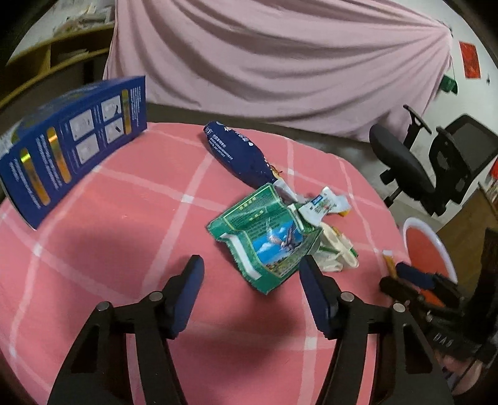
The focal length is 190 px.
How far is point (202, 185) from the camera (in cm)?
18.2
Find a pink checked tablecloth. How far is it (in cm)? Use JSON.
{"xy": [124, 218], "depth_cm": 12.7}
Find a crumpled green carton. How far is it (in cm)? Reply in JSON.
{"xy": [268, 237], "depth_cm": 14.4}
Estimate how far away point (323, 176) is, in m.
0.265
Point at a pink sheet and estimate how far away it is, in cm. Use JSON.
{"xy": [280, 62], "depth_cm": 68.1}
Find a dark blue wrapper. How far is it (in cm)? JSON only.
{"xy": [240, 153], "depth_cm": 21.3}
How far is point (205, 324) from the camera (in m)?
0.099
